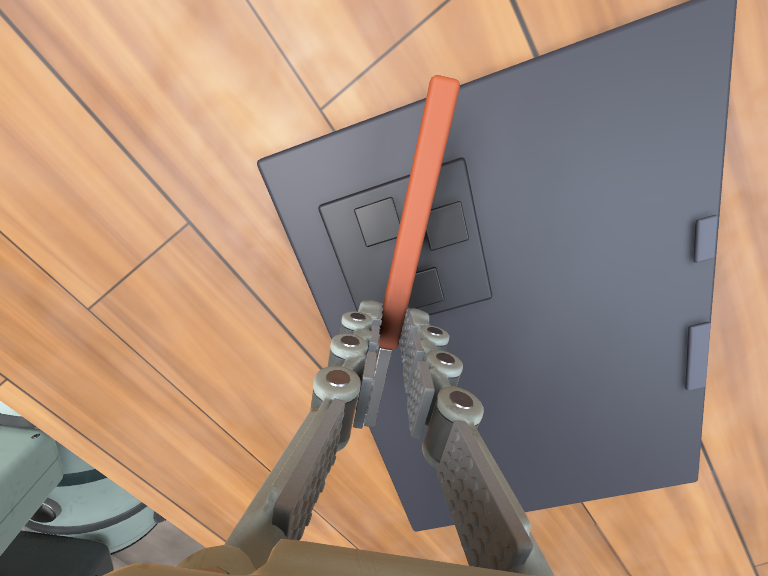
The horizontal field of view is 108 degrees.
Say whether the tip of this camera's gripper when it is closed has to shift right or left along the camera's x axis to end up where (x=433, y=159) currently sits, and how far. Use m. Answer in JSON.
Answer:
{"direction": "right", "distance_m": 0.020}

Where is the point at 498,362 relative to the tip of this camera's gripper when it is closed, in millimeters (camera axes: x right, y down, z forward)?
(87, 33, 75)

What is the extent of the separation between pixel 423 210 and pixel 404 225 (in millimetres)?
12

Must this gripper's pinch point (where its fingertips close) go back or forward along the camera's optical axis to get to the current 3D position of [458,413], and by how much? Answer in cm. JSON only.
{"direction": "back", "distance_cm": 6.3}

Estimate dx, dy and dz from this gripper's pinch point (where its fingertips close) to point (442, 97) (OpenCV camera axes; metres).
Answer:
(0.022, -0.112, -0.022)

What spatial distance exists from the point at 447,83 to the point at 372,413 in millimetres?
185

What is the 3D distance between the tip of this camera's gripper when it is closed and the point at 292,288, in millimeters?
102

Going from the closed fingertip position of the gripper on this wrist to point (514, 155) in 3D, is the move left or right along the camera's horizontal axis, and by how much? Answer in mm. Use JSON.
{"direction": "right", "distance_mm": 77}

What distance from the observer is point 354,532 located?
0.31m

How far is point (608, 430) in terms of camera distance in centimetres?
24.3

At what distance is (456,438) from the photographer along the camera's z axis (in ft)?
0.26

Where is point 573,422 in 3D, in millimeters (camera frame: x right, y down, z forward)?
(164, 116, 241)

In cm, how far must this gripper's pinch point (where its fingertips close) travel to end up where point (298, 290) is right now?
9.9

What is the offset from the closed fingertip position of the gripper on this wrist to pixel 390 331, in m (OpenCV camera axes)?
(0.000, -0.001, 0.014)

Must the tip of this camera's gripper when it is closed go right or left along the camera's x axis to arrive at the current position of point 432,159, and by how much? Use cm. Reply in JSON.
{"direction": "right", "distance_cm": 1.9}

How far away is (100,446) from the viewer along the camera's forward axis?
10.73 inches

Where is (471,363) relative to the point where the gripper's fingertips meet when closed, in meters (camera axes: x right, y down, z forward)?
(0.066, 0.034, 0.075)

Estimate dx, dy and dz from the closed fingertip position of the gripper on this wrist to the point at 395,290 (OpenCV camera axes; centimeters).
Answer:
(0.2, -2.5, 0.6)

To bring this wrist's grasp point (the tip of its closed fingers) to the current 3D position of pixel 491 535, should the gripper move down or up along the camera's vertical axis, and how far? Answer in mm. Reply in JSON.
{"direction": "down", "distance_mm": 28}
